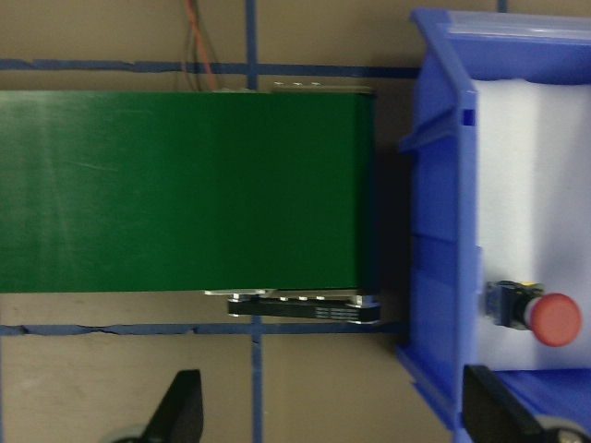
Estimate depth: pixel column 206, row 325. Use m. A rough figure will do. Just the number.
0.39
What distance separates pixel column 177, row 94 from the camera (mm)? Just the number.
316
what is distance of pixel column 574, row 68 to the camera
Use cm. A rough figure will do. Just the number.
36
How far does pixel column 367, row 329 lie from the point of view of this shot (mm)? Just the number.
402
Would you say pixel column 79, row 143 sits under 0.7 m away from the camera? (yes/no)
Yes
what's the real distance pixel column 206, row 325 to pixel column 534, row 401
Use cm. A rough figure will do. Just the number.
28
